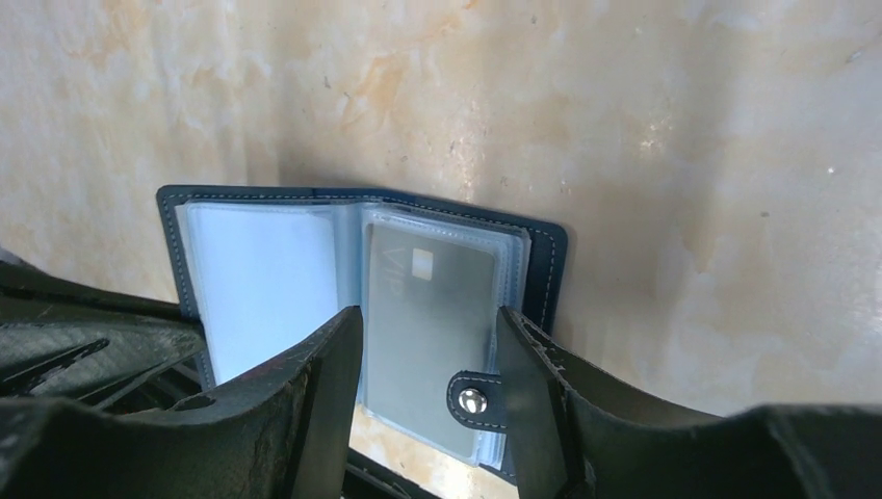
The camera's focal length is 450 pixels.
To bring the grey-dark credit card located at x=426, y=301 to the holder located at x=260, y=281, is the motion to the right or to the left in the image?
Left.

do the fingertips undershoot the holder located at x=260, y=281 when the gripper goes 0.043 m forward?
No.

